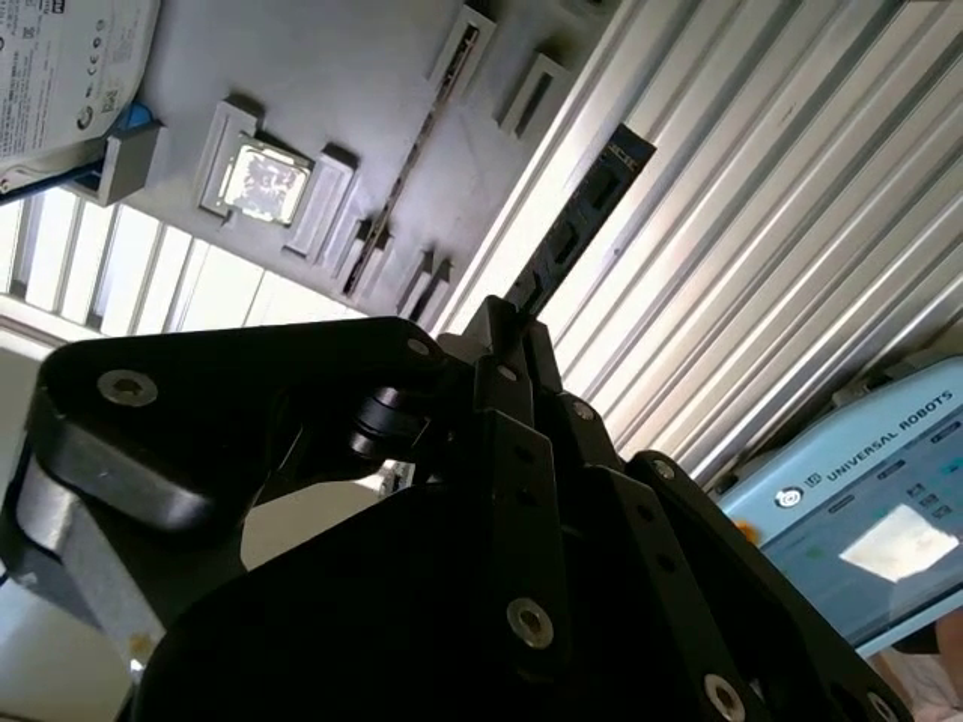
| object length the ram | 5 cm |
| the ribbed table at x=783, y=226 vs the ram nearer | the ram |
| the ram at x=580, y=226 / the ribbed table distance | 23 cm |
